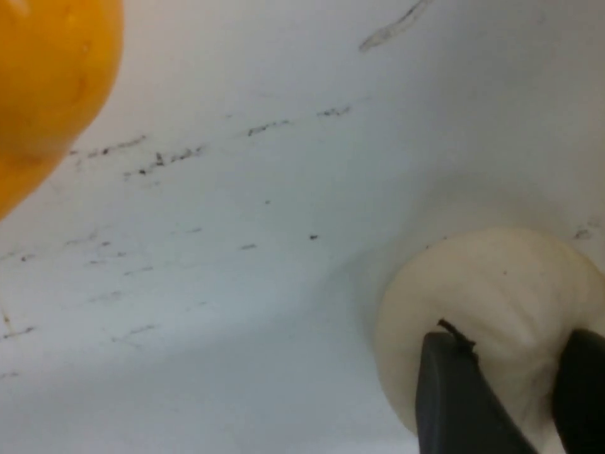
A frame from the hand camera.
the surface at 580,66 depth estimate - 13 cm
the surface at 72,241 farther than the surface at 69,89 by - 5 cm
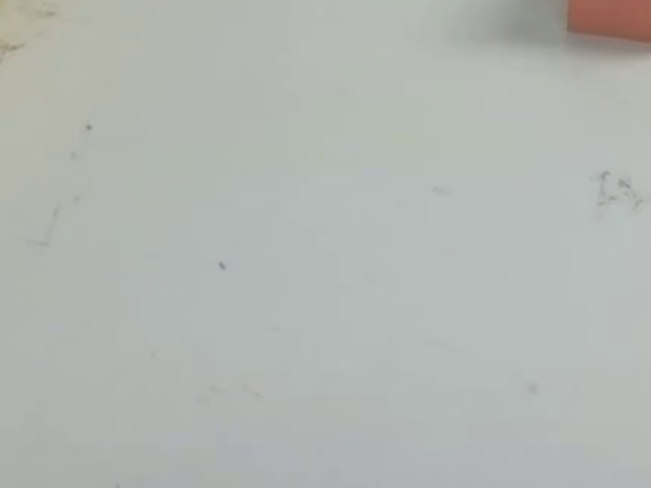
the surface at 423,455 depth estimate - 27 cm
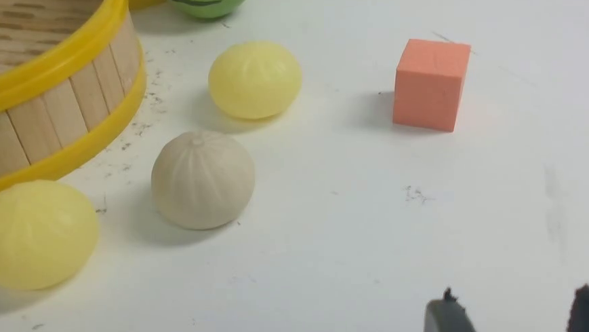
the surface at 9,198 depth estimate - 27 cm
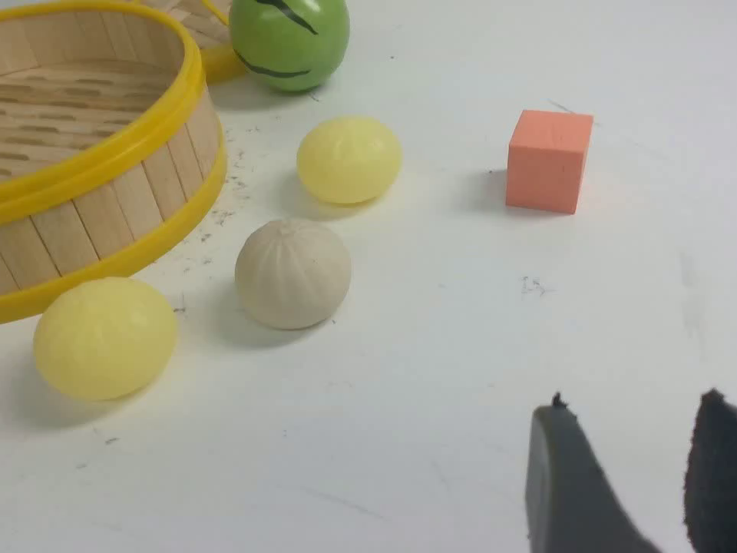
the surface at 355,35 depth estimate - 52 cm
